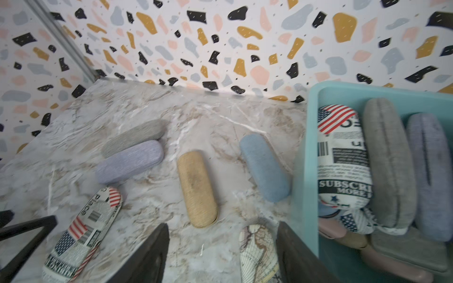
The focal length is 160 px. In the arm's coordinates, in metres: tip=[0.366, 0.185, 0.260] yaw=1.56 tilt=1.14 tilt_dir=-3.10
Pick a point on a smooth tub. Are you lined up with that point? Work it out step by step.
Smooth tub: pixel (382, 89)
Spot straight below the gripper: (237, 262)
Error right in the image ~ 0.231 m
Error up in the image ~ 0.188 m
Image right, in the arm's axes = (cos(yaw), sin(yaw)) = (cos(1.56), sin(1.56)) = (0.011, 1.000)
Image up, in the arm's axes = (-sin(yaw), cos(yaw)) = (-1.000, 0.011)
Move = error right * image right + error up * image up = 0.231 * (0.011, 1.000) + 0.188 * (-1.000, 0.011) = (-0.185, 0.233) m
Goal = tip + move = (0.366, 0.185) + (-0.185, 0.233) = (0.181, 0.418) m
Distance to move = sqrt((-0.185)**2 + 0.233**2) = 0.298 m
Lined up (within 0.02 m)? 0.298 >= 0.02, so no
